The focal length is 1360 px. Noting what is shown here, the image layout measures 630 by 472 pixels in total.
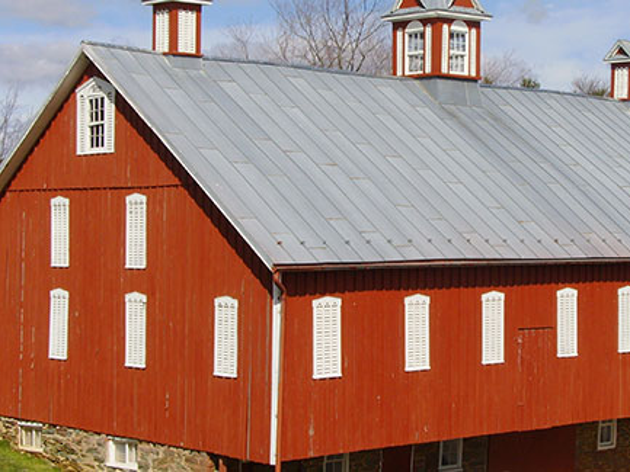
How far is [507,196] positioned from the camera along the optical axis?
28770mm

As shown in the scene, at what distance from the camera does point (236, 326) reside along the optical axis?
2405 centimetres

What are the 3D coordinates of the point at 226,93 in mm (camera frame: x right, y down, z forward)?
(-1815, -2924, 27964)

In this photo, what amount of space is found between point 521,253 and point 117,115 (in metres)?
8.37

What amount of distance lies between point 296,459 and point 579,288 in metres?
7.73

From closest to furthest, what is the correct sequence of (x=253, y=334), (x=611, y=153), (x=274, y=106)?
1. (x=253, y=334)
2. (x=274, y=106)
3. (x=611, y=153)

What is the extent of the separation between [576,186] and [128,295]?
429 inches

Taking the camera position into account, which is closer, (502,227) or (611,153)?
(502,227)

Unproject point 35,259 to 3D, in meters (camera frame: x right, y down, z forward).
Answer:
(-5.75, 0.48, 28.38)

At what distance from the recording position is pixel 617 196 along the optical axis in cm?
3109

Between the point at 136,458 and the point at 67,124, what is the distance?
6.86m

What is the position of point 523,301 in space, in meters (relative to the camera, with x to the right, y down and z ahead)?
(4.17, 1.31, 26.98)

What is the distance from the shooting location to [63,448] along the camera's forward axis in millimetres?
27966

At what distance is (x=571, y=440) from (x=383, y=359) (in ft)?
24.2

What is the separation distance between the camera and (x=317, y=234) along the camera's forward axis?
942 inches

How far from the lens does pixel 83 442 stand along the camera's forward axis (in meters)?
27.5

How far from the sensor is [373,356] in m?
24.5

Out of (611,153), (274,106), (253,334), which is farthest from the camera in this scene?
(611,153)

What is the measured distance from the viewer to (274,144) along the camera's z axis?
2674 centimetres

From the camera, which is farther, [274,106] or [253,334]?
[274,106]

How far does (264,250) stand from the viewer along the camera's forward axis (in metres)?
22.7

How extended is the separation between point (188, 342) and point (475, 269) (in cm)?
566
